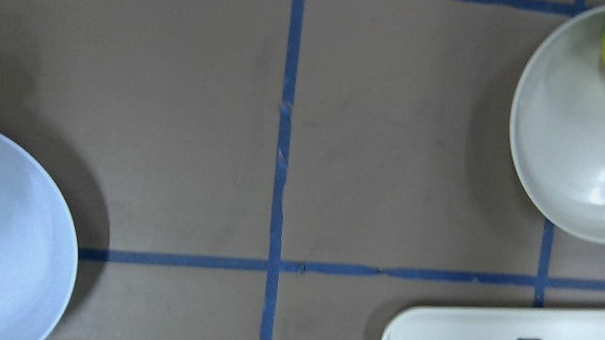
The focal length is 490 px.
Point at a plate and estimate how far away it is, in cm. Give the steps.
Location: (585, 131)
Opposite edges: (586, 12), (586, 239)
Apparent size = 239 - 12 = 227 px
Physical size ≈ 18.5 cm
Depth = focal length × physical size / apparent size = 490 × 18.5 / 227 = 39.9 cm
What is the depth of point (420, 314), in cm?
42.2
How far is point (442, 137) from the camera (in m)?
0.412
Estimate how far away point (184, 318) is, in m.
0.402
